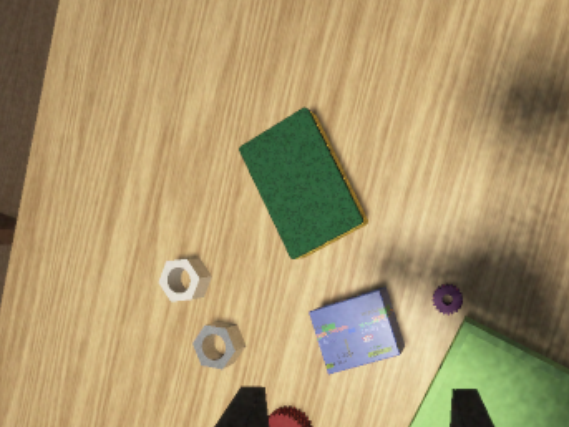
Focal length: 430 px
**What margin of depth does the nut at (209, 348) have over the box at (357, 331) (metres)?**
0.081 metres.

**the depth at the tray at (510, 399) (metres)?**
0.311 metres.

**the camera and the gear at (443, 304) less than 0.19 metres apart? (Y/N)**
N.

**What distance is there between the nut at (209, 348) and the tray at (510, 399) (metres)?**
0.279 metres.

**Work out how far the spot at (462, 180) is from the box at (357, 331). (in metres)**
0.156 metres.

